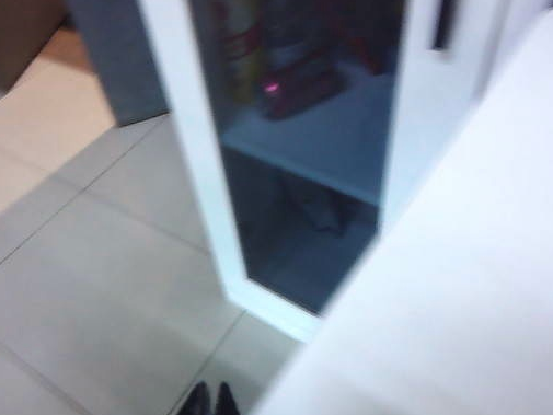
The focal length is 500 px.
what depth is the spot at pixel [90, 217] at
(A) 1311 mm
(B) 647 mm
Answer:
A
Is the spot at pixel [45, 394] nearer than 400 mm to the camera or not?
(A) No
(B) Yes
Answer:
A
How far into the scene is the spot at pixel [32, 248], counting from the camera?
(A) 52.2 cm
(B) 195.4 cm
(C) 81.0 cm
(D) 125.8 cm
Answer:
D
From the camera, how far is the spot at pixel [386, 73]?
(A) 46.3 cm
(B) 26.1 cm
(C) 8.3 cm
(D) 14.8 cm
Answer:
A
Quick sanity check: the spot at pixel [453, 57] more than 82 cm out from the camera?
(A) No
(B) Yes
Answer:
A
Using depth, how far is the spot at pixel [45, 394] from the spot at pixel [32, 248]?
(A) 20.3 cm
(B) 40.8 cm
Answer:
B
